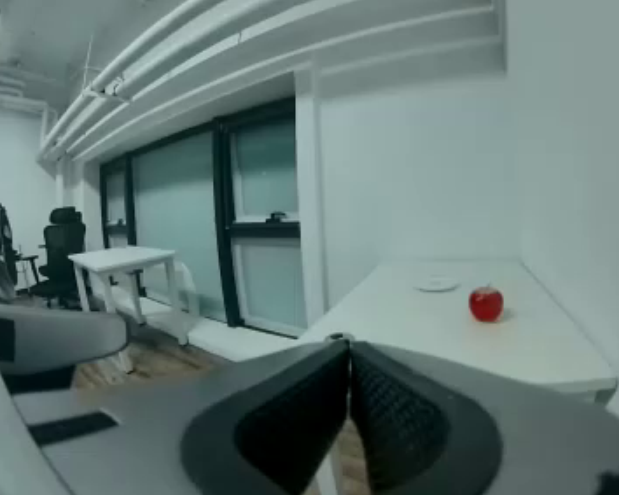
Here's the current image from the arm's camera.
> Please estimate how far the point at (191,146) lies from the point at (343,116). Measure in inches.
~68.1 in
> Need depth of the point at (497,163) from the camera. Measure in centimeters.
Roughly 88.8 cm.
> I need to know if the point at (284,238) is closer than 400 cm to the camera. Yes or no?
yes
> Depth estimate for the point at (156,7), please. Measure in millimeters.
Maybe 1781 mm.
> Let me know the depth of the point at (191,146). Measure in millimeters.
Roughly 2321 mm.
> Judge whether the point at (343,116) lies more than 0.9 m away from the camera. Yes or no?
yes
